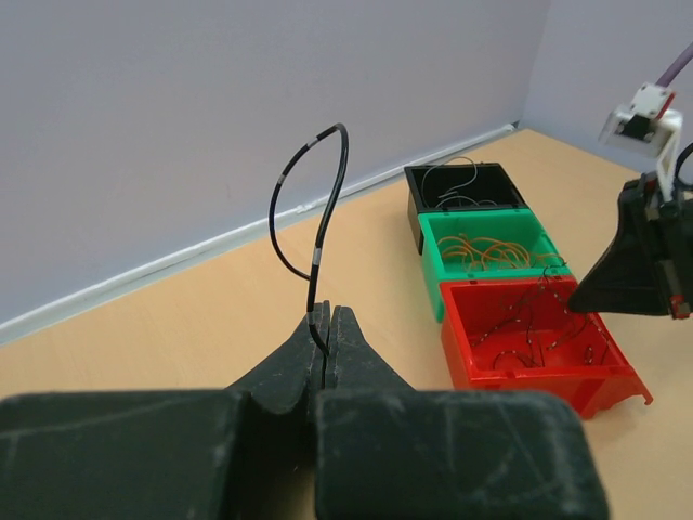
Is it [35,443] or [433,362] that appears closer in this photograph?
[35,443]

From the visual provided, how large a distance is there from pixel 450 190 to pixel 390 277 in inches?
6.81

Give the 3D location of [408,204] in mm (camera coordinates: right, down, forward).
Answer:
(90, -94, 644)

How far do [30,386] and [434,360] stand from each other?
42.9 centimetres

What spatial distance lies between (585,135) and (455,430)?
37.28 inches

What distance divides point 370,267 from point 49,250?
0.39 meters

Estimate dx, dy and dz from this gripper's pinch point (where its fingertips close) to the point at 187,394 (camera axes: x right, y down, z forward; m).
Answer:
(-0.007, -0.006, -0.115)

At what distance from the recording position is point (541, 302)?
0.46 metres

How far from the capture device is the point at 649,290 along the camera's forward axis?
32.8 centimetres

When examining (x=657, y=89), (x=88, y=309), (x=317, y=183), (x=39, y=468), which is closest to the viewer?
(x=39, y=468)

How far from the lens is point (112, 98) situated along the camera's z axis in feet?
1.46

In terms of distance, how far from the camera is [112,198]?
0.50m

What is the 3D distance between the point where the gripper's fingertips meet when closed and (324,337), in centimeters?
4.2

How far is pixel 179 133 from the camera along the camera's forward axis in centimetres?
50.6

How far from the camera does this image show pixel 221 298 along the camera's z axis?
53.5 cm

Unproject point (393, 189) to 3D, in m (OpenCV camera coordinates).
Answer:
(0.075, -0.133, 0.727)

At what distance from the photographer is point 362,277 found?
560 millimetres

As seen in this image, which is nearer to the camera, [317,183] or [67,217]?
[67,217]

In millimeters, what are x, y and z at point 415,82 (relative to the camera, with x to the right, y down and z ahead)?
(105, -295, 677)

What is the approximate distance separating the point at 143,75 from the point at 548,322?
1.709 feet

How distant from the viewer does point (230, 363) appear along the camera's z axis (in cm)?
46.0

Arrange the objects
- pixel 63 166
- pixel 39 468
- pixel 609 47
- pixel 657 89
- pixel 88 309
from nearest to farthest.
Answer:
pixel 39 468 < pixel 657 89 < pixel 63 166 < pixel 88 309 < pixel 609 47

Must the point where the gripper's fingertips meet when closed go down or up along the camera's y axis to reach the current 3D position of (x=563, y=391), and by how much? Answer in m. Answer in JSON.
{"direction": "down", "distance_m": 0.096}

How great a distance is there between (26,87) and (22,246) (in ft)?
0.58

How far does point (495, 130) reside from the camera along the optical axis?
0.87 metres

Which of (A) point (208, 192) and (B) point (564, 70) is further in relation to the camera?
(B) point (564, 70)

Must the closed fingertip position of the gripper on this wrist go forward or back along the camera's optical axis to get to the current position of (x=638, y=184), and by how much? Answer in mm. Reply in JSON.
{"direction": "forward", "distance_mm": 162}
